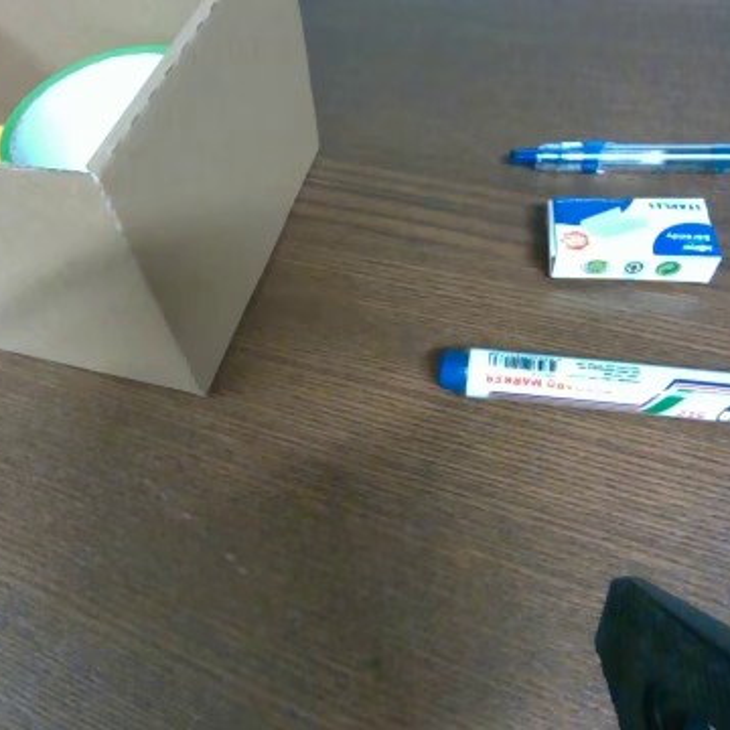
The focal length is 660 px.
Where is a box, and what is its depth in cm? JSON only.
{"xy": [643, 240], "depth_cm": 22.3}
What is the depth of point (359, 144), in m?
0.30
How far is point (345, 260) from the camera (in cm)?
26.0
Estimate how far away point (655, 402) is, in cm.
19.5
